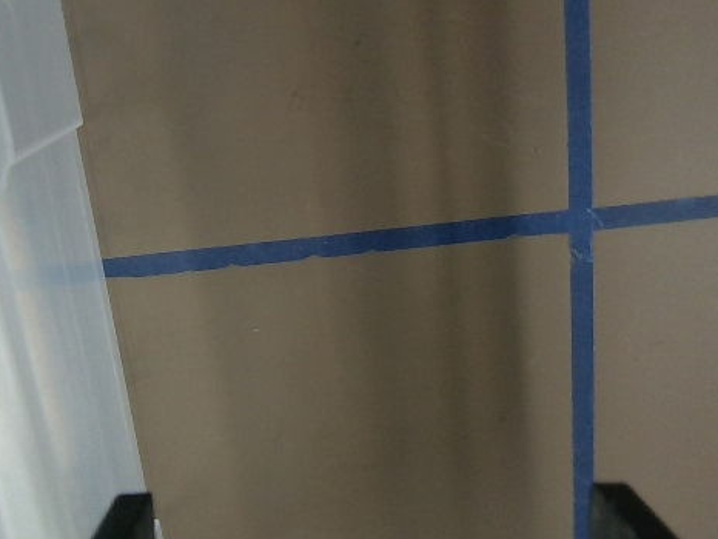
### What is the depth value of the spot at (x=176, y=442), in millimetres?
340 mm.

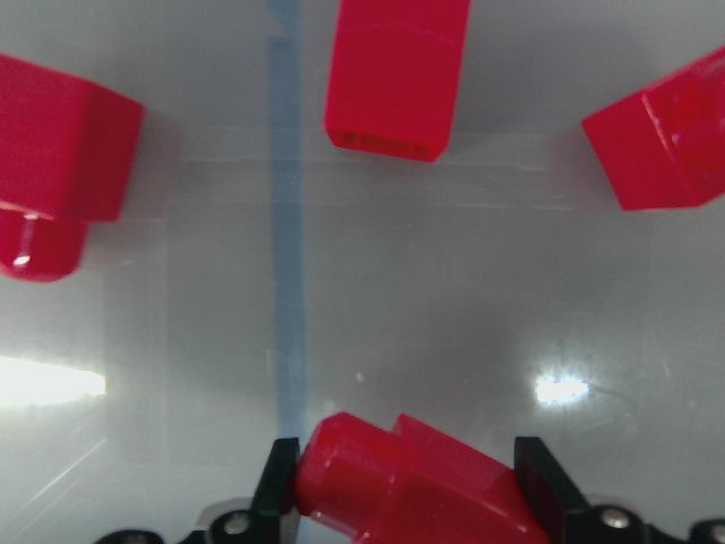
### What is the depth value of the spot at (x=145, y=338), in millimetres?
173 mm.

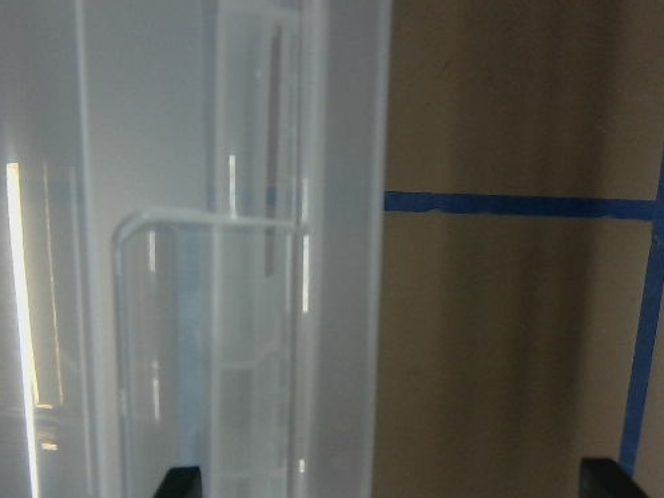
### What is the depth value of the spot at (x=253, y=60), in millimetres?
298 mm.

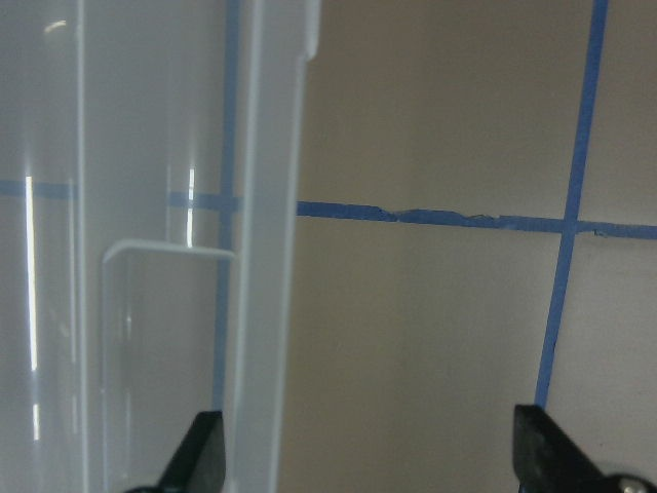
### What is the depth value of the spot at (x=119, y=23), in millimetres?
298 mm.

